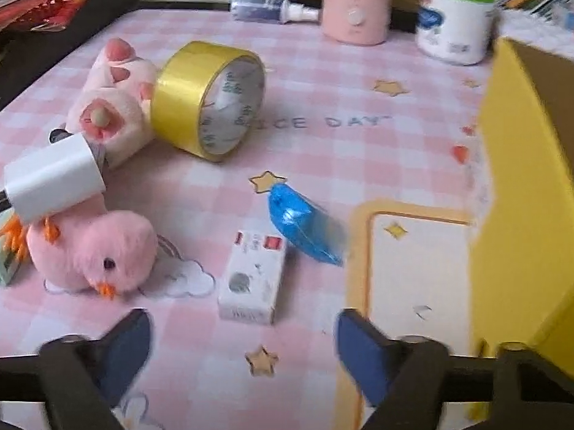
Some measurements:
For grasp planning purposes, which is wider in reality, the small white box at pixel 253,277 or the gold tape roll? gold tape roll
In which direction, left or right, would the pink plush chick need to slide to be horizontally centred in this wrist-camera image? right
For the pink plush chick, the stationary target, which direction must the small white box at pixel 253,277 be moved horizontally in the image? left
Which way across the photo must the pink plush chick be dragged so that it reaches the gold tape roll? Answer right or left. right
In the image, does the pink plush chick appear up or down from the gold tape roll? down
